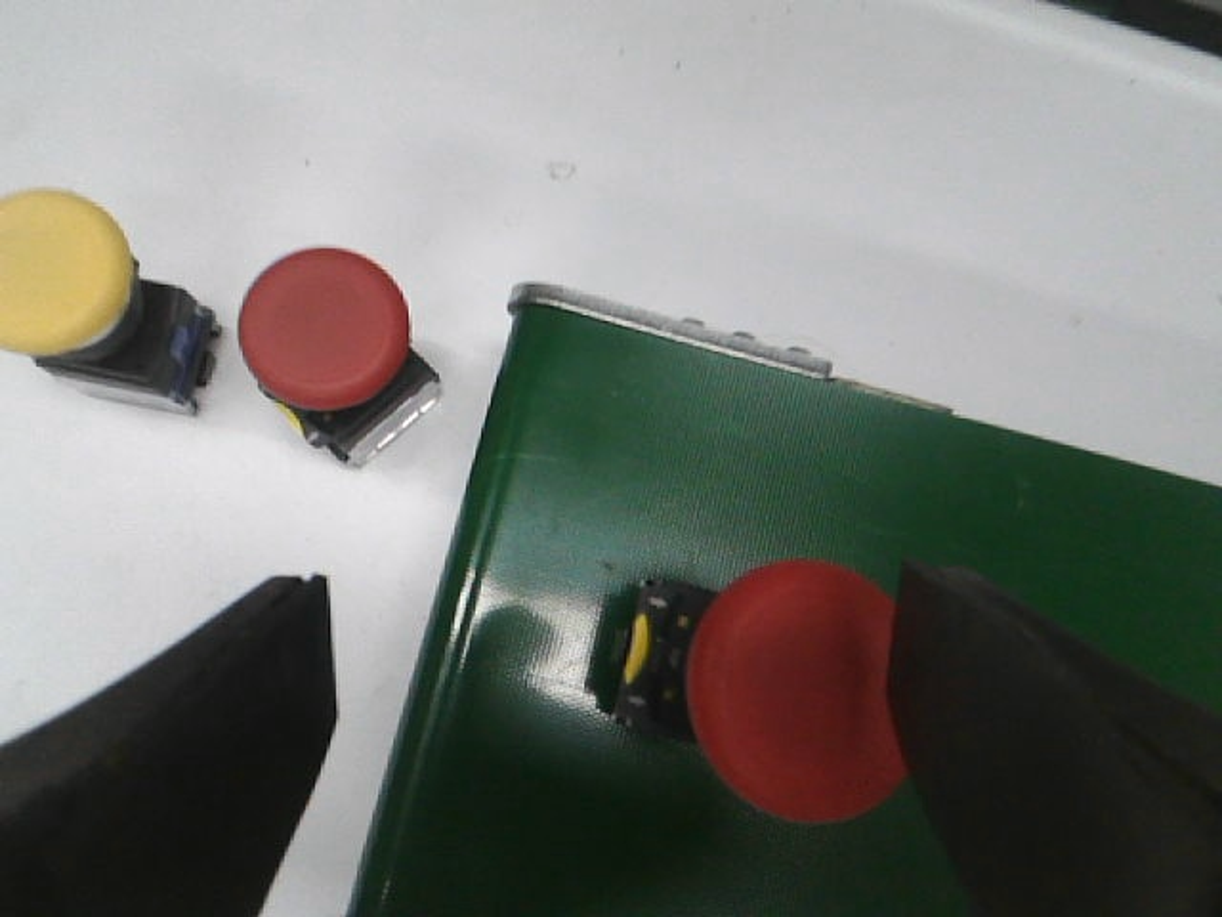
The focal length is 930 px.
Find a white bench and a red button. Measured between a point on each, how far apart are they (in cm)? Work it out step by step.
White bench: at (764, 172), depth ≈ 31.9 cm
Red button: at (783, 684), depth ≈ 14.1 cm
Difference in the image plane ≈ 12.6 cm
Depth difference = 31.9 - 14.1 = 17.8 cm
Distance = √(difference in the image plane² + depth difference²) = √(12.6² + 17.8²) = 21.8 cm
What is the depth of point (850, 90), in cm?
32.9
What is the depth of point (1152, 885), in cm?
7.0
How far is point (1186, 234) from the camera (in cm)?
33.3
